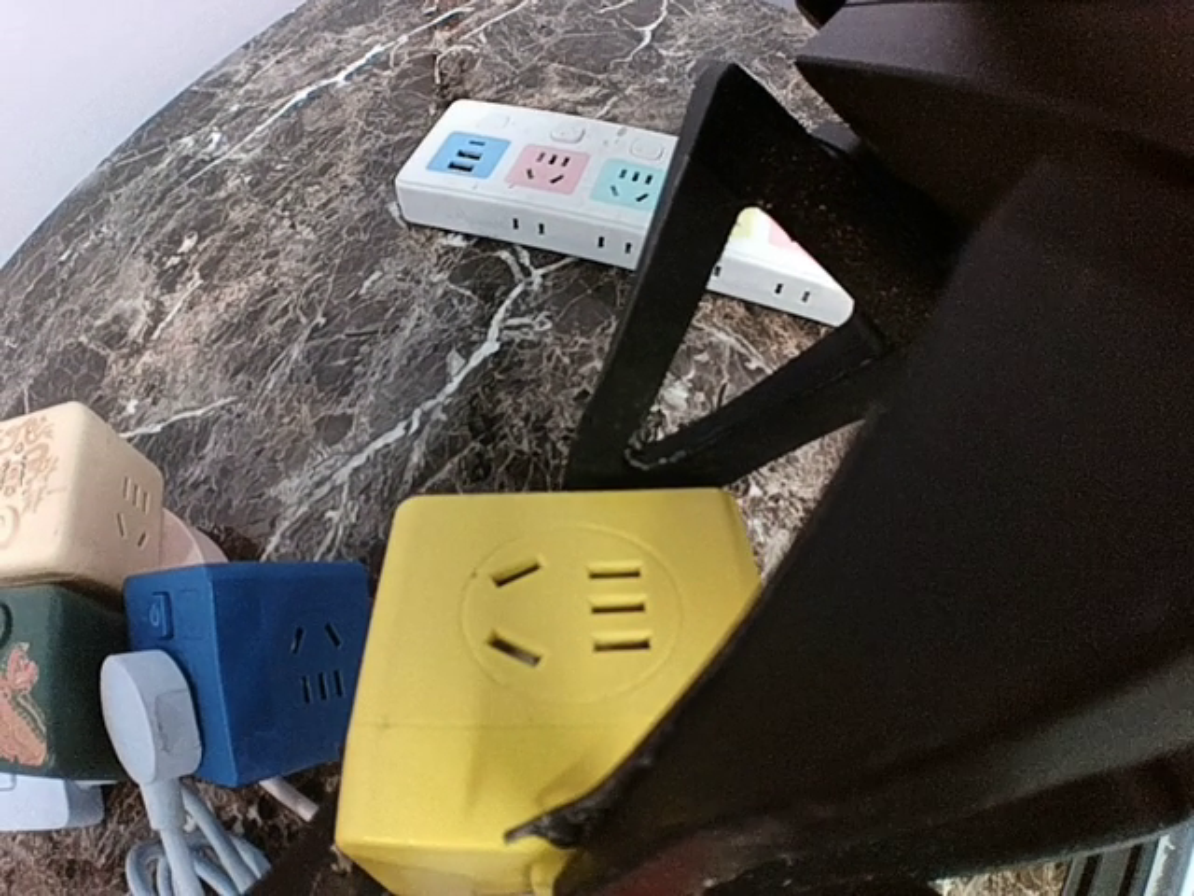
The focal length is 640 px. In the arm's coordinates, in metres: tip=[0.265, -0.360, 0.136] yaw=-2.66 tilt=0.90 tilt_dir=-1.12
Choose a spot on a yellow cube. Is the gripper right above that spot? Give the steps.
Yellow cube: at (545, 624)
Spot straight below the gripper: (596, 790)
Gap right in the image: about -0.007 m
Gap up in the image: about 0.023 m
Image right, in the arm's axes = (cos(yaw), sin(yaw)) = (cos(-2.66), sin(-2.66)) = (-0.886, -0.463)
Image up, in the arm's axes = (-sin(yaw), cos(yaw)) = (0.463, -0.886)
Move = gap right * image right + gap up * image up = -0.007 * (-0.886, -0.463) + 0.023 * (0.463, -0.886) = (0.017, -0.017) m
Target = tip + move = (0.265, -0.360) + (0.017, -0.017) = (0.282, -0.377) m
Length of the move = sqrt(0.017^2 + (-0.017)^2) = 0.024 m
Lined up (within 0.02 m)? 0.024 >= 0.02, so no
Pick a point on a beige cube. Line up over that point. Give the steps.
Beige cube: at (81, 493)
Spot straight below the gripper: (596, 790)
Gap right in the image: about -0.158 m
Gap up in the image: about 0.068 m
Image right, in the arm's axes = (cos(yaw), sin(yaw)) = (cos(-2.66), sin(-2.66)) = (-0.886, -0.463)
Image up, in the arm's axes = (-sin(yaw), cos(yaw)) = (0.463, -0.886)
Move = gap right * image right + gap up * image up = -0.158 * (-0.886, -0.463) + 0.068 * (0.463, -0.886) = (0.171, 0.013) m
Target = tip + move = (0.265, -0.360) + (0.171, 0.013) = (0.436, -0.347) m
Length of the move = sqrt(0.171^2 + 0.013^2) = 0.171 m
Lined up before the move (within 0.02 m)? 0.171 >= 0.02, so no
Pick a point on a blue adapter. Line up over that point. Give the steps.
Blue adapter: at (263, 639)
Spot straight below the gripper: (596, 790)
Gap right in the image: about -0.083 m
Gap up in the image: about 0.031 m
Image right, in the arm's axes = (cos(yaw), sin(yaw)) = (cos(-2.66), sin(-2.66)) = (-0.886, -0.463)
Image up, in the arm's axes = (-sin(yaw), cos(yaw)) = (0.463, -0.886)
Move = gap right * image right + gap up * image up = -0.083 * (-0.886, -0.463) + 0.031 * (0.463, -0.886) = (0.088, 0.011) m
Target = tip + move = (0.265, -0.360) + (0.088, 0.011) = (0.353, -0.349) m
Length of the move = sqrt(0.088^2 + 0.011^2) = 0.089 m
Lined up before the move (within 0.02 m)? 0.089 >= 0.02, so no
